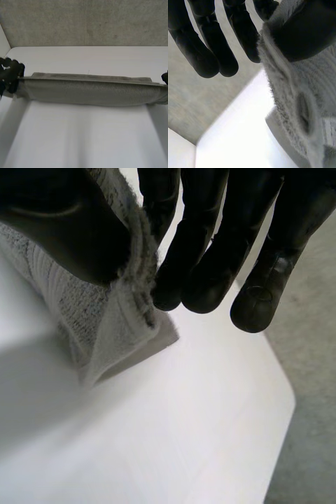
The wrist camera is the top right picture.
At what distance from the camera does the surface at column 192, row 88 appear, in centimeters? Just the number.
65.2
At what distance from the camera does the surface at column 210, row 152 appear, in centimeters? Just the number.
53.7
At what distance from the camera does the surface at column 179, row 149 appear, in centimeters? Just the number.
57.8
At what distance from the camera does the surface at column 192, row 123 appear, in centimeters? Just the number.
67.6
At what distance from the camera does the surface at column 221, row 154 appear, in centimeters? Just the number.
48.0
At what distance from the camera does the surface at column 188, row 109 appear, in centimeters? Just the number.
66.2
